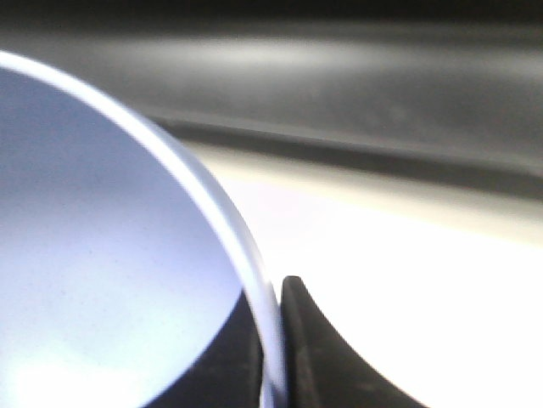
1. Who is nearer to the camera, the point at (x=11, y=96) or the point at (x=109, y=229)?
The point at (x=11, y=96)
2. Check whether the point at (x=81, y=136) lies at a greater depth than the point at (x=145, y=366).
No
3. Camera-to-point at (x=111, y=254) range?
142 mm
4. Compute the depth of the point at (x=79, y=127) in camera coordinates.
125 mm
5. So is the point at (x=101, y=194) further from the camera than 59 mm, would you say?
Yes
